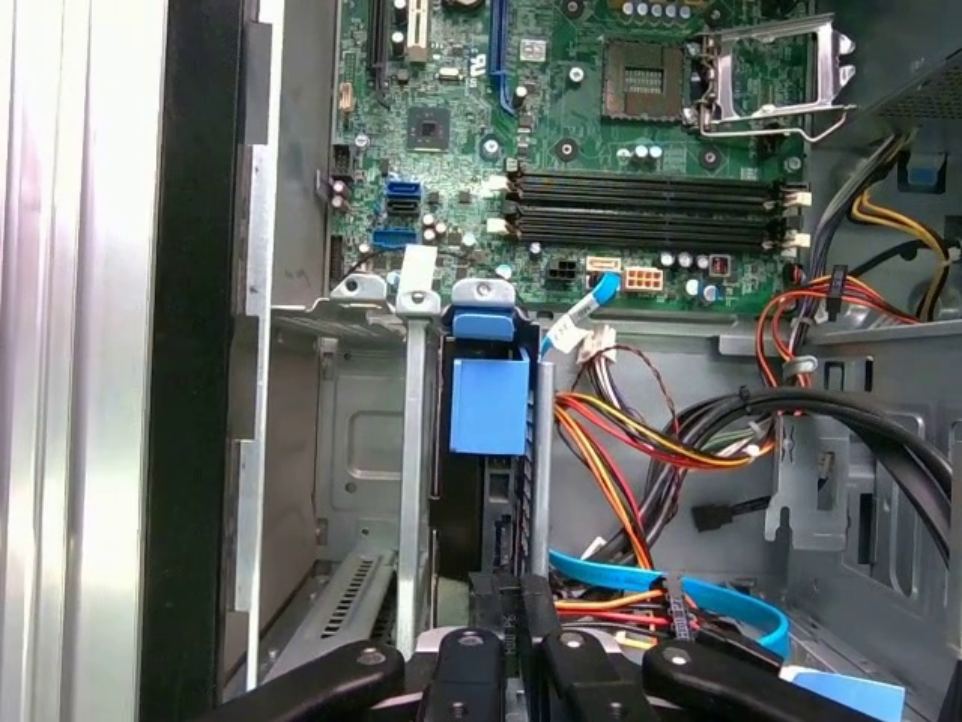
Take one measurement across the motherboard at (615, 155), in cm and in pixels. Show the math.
Actual size: about 24.2 cm
Edge pixels: (333, 153), (803, 157)
Apparent size = sqrt((803 - 333)^2 + (157 - 153)^2) = 470 px
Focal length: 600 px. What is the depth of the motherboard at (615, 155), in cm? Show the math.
Depth = focal length * actual size / apparent size = 600 * 24.2 / 470 = 30.9 cm
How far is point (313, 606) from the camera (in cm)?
23.6
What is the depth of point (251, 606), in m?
0.153
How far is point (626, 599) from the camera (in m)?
0.197
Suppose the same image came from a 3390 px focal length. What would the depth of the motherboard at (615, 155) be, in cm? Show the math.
Depth = focal length * actual size / apparent size = 3390 * 24.2 / 470 = 174.5 cm
